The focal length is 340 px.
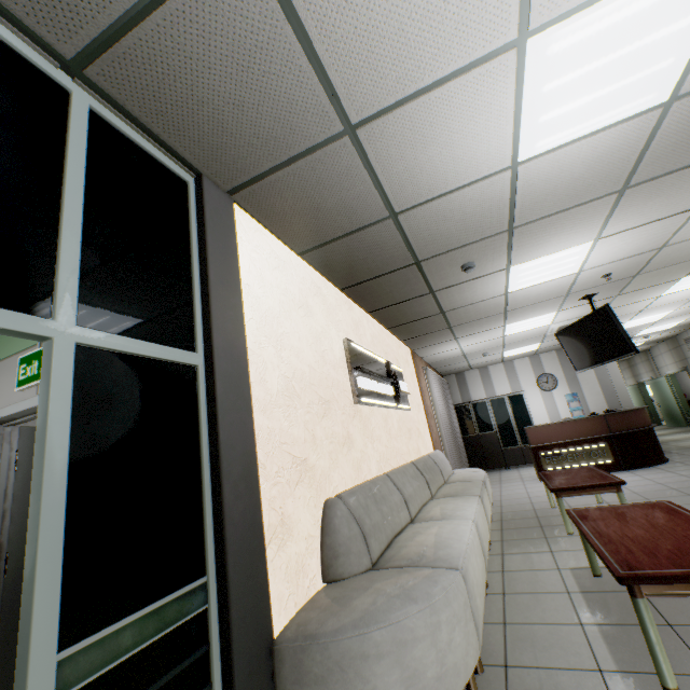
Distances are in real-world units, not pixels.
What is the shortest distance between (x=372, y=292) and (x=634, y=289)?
5.28m

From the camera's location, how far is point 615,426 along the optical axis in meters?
7.42

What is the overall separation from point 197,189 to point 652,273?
272 inches

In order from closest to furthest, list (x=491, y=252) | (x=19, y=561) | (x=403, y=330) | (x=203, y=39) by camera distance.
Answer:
(x=203, y=39) → (x=19, y=561) → (x=491, y=252) → (x=403, y=330)

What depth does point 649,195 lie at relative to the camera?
11.3 feet

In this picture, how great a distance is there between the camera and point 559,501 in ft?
13.9

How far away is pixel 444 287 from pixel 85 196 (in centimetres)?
408

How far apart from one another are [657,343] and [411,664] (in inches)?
668

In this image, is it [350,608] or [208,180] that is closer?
[350,608]

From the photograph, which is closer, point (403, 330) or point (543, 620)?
point (543, 620)

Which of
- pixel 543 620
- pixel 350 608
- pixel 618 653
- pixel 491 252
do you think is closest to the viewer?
pixel 350 608

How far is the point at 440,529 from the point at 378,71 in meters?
3.28

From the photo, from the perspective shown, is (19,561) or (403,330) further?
(403,330)

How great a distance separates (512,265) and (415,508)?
126 inches

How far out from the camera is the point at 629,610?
8.01 ft

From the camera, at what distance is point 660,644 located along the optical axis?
1769mm

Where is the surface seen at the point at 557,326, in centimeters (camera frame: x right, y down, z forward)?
(480, -43, 779)

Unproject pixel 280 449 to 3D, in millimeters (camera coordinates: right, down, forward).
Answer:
(-428, 694, 2301)

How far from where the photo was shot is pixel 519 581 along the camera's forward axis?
3.17 m

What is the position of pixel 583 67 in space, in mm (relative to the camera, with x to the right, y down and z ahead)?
(1399, -1627, 2021)

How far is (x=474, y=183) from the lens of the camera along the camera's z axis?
284 centimetres

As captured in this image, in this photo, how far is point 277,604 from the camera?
1.89 metres

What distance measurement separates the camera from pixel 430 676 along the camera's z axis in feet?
5.47
